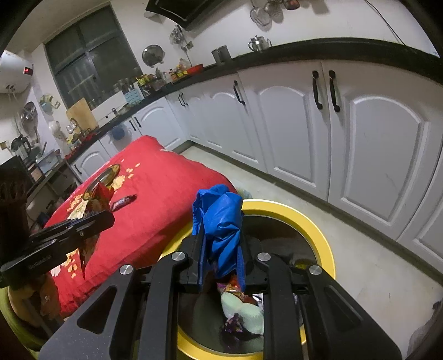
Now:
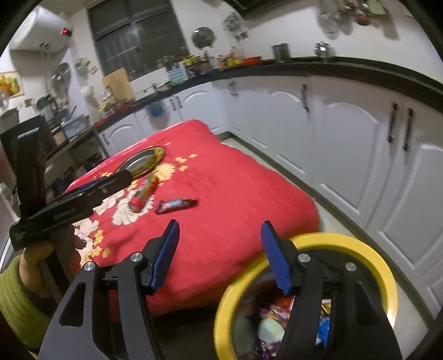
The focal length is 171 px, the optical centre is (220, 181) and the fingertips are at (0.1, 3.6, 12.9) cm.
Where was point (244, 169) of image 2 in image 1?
[171, 165]
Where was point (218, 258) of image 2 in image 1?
[144, 231]
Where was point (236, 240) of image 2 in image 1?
[156, 216]
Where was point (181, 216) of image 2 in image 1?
[125, 209]
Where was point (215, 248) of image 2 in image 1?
[143, 224]
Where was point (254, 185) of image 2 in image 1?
[174, 175]
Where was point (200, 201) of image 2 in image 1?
[138, 195]
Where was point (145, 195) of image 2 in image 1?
[105, 202]
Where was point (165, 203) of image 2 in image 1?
[115, 203]
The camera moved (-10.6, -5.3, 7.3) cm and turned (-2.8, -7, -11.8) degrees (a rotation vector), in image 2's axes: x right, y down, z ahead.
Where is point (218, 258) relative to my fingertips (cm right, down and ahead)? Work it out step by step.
Same point in image 1: (144, 231)
Lens distortion: too large to triangulate
Depth by eye ≈ 20.6 cm
Right of the camera ≈ -0.3 cm
Down from the camera ≈ 10.0 cm
Offset = (right, down, depth) − fingertips = (-0.3, 10.0, 20.6) − (0.1, 3.6, 12.9) = (-0.4, 6.4, 7.7) cm
Between the fingers? no
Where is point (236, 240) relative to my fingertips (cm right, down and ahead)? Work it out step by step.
Same point in image 1: (156, 216)
Lens distortion: too large to triangulate
Depth by eye ≈ 21.8 cm
Right of the camera ≈ 2.2 cm
Down from the camera ≈ 7.9 cm
Offset = (right, down, depth) − fingertips = (2.2, 7.9, 21.8) − (0.1, 3.6, 12.9) = (2.1, 4.3, 8.9) cm
Between the fingers? no
